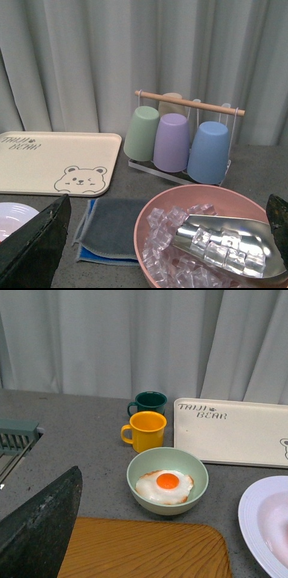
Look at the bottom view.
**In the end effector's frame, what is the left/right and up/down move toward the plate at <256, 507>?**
The in-plane displacement between the gripper axis and the plate at <256, 507> amounts to 145 mm right and 245 mm down.

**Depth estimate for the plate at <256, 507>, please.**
From the look of it, the plate at <256, 507> is 405 mm from the camera.

